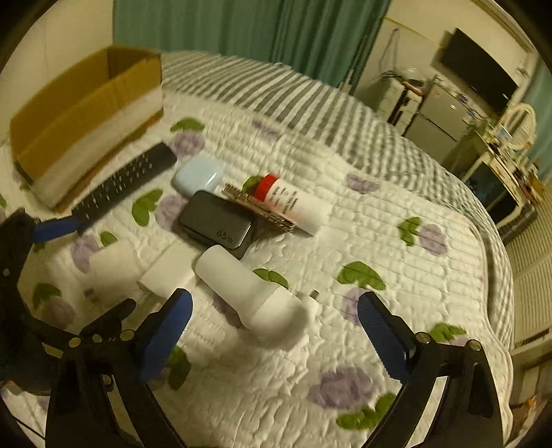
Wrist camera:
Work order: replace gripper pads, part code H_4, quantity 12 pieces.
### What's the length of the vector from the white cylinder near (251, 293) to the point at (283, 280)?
5.0cm

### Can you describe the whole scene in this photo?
A group of small objects lies on a white bedspread printed with purple flowers and green leaves, with a brown box at the upper left. Black gripper parts with dark rounded tips reach in from the bottom and left edges. Behind the bed are a striped cover, green curtains and a room with a dark wall-mounted screen.

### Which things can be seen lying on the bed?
An open brown box, a long black object, a dark rounded case, a brown hair-clip-like item, a white container with a red end, a white bottle-like object and some small pale pieces.

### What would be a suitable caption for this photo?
A black robotic gripper hovers over small household items scattered on a floral bedspread.

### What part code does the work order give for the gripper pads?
The part code given for the gripper pads is H_4.

